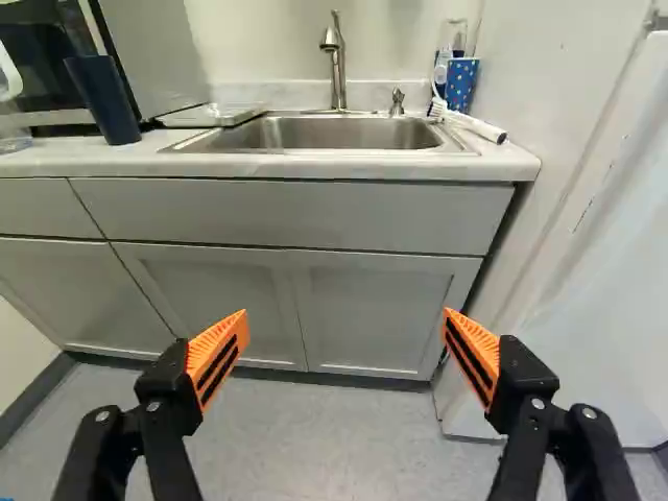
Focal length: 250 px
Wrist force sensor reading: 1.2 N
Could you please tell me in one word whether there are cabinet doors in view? Yes
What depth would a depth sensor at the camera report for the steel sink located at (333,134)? The camera is 33.1 inches from the steel sink located at (333,134).
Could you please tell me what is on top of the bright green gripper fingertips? The gripper fingertips are actually orange, and nothing is resting on them.
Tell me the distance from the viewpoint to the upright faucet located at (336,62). 28.8 inches or so.
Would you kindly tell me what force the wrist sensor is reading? The wrist force sensor is reading 1.2 N.
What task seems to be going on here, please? Possibly approaching a kitchen counter
